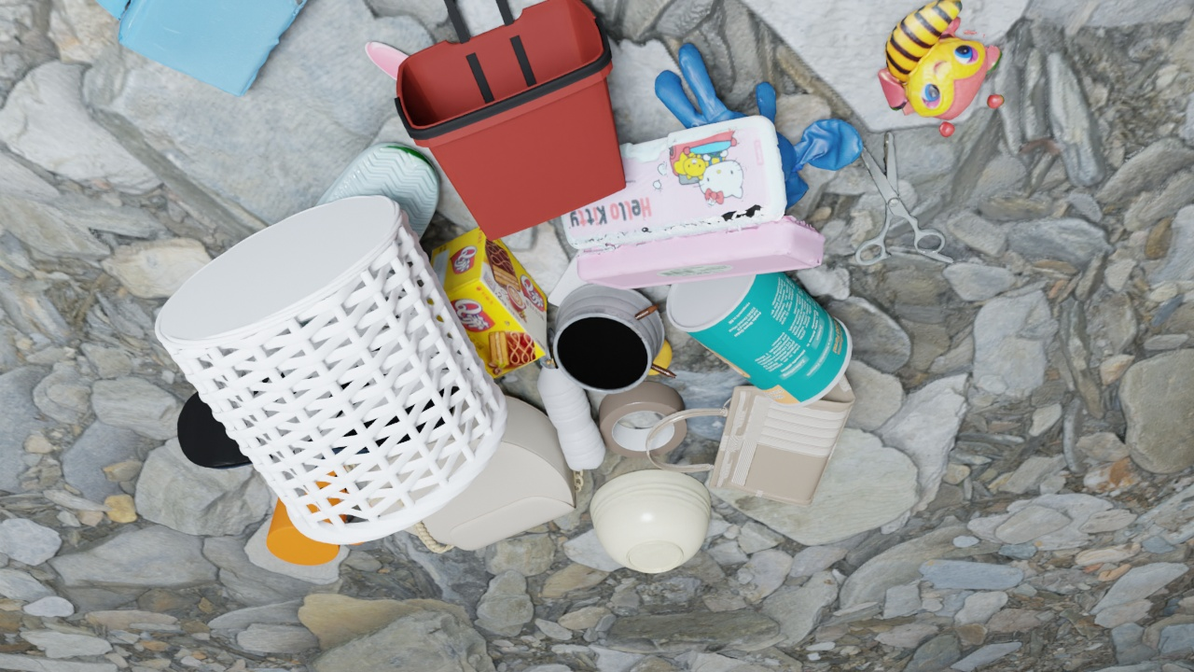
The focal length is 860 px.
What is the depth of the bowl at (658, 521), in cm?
103.2
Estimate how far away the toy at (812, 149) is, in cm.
66.1
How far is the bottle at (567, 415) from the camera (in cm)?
88.0
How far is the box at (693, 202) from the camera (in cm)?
67.3
